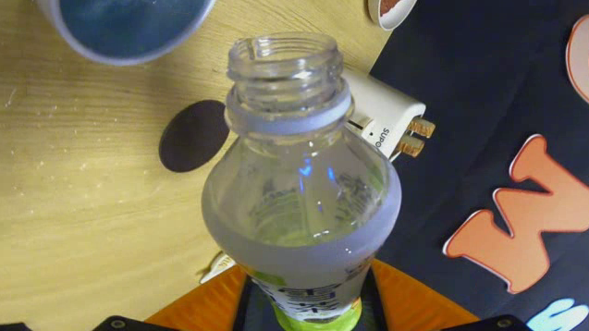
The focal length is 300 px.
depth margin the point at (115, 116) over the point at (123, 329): 184 mm.
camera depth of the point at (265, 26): 320 mm.
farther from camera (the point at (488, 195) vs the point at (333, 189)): The point at (488, 195).
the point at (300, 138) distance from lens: 72 mm.
